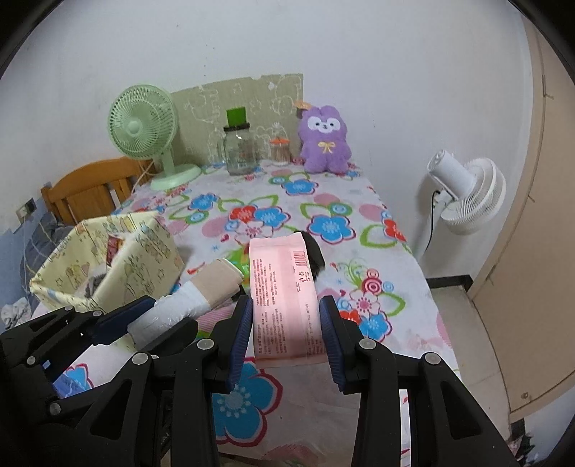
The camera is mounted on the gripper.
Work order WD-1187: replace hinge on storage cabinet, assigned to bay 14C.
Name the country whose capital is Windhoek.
Namibia
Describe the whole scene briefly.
A table with a colourful floral cover stands against a pale wall, with a fan, a clear container and a plush toy along its far end. A box and several other items sit nearer the camera, and a wooden chair is off to the left. In the foreground, a black gripper is in front of a pinkish-white checked object.
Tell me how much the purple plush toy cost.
The photo doesn't show what the plush toy cost, so I can't tell.
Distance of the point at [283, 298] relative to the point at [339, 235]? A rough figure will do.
0.24 m
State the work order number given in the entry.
WD-1187
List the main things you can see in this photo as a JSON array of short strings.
["green desk fan", "white fan", "purple plush toy", "clear container with a dark green lid", "wooden chair", "white box", "table with a floral cover", "black gripper", "checked pinkish-white object"]
